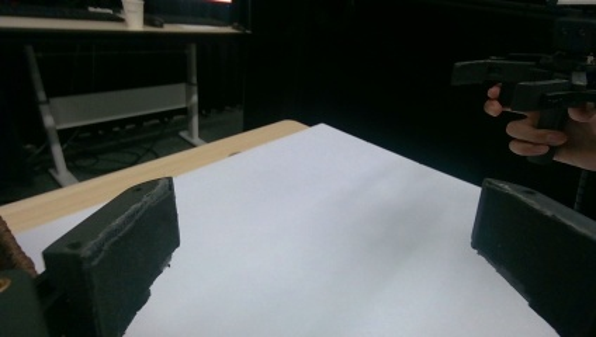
[INFO] the surface at column 294, row 243 observed depth: 0.38 metres
[INFO] the surface at column 200, row 197 depth estimate: 0.44 metres
[INFO] the surface at column 190, row 298 or the surface at column 430, row 277 in front: The surface at column 190, row 298
[INFO] the surface at column 449, row 282 range from camera: 0.36 metres
